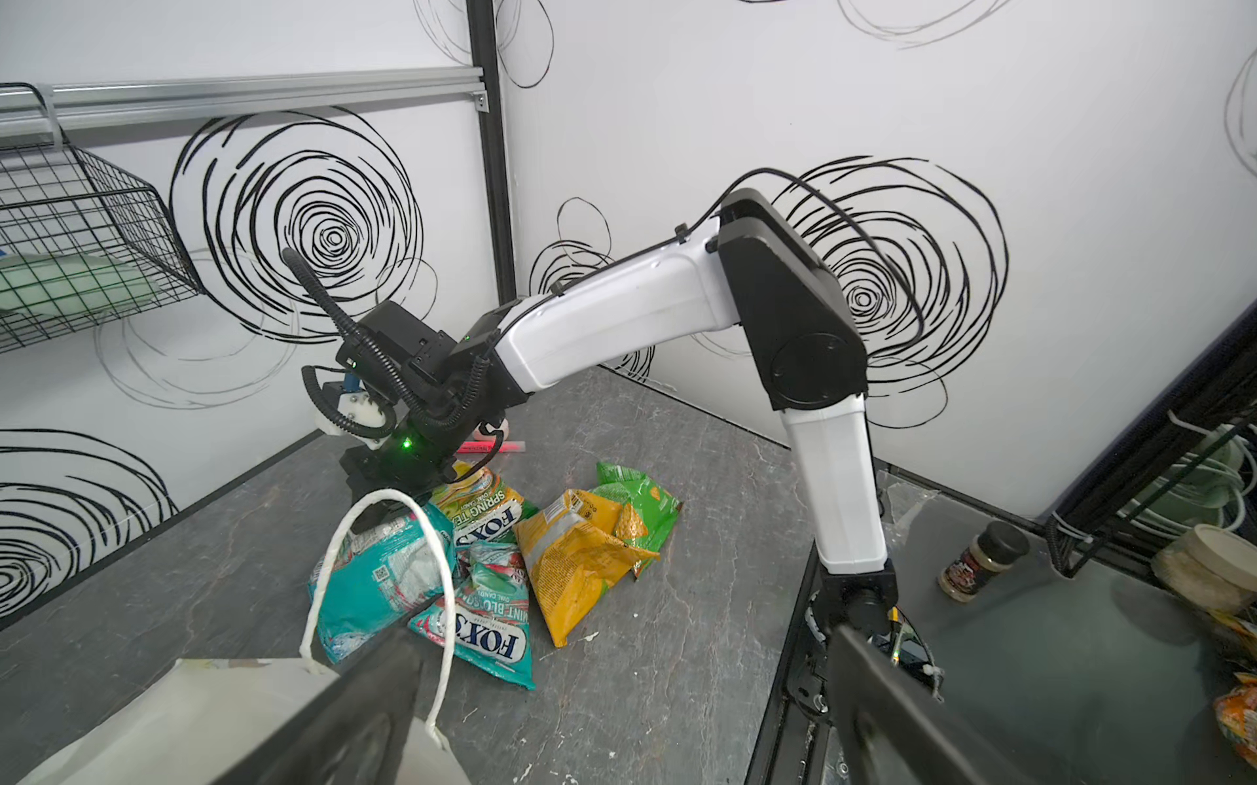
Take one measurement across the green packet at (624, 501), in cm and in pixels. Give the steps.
Real size ≈ 11.4 cm
Edge pixels: (597, 486), (671, 529)
Size in pixels = sqrt((671 - 597)^2 + (529 - 486)^2) = 86 px
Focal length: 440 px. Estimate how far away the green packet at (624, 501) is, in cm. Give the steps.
Distance = focal length * real size / size in pixels = 440 * 11.4 / 86 = 58.3 cm
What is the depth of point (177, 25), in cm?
44.1
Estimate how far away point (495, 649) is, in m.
0.435
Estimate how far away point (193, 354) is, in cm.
55.4
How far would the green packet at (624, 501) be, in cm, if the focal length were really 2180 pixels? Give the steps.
Distance = focal length * real size / size in pixels = 2180 * 11.4 / 86 = 289.0 cm
